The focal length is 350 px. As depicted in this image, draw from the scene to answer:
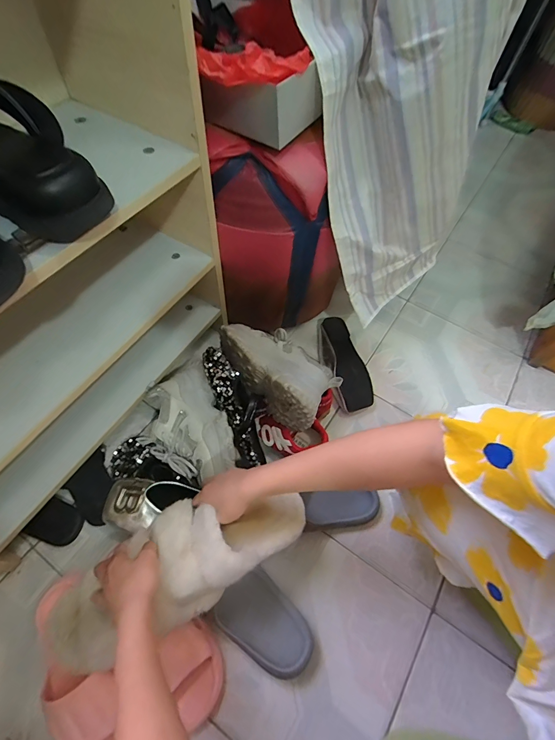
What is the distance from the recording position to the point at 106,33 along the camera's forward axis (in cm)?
41.3

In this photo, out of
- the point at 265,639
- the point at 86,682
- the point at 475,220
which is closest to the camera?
the point at 86,682

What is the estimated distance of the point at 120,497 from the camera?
56.0 centimetres

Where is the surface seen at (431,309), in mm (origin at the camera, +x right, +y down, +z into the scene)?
(404, -160, 915)

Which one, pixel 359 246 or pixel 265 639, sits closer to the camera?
pixel 265 639

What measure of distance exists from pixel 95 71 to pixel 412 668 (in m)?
0.97

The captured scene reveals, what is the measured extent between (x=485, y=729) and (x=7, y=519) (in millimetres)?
794

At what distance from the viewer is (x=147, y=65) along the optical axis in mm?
418

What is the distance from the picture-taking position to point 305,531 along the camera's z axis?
0.61 m

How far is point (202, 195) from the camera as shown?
53.3 centimetres

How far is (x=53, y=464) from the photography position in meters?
0.62

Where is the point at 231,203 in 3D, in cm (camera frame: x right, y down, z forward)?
(-7.1, -26.0, 54.4)

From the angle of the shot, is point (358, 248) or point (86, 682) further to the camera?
point (358, 248)

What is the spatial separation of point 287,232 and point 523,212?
979 millimetres

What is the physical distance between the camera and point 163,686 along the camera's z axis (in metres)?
0.30

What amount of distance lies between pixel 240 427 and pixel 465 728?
558 mm

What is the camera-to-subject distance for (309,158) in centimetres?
51.2

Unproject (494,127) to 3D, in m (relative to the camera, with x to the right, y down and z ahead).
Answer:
(0.799, -0.893, 1.283)

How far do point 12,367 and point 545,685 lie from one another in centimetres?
74.3

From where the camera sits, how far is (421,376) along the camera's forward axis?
805mm

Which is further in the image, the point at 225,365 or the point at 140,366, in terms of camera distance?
the point at 140,366

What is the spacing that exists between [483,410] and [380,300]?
469 mm

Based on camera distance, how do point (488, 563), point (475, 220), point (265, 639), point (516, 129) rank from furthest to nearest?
point (516, 129), point (475, 220), point (265, 639), point (488, 563)
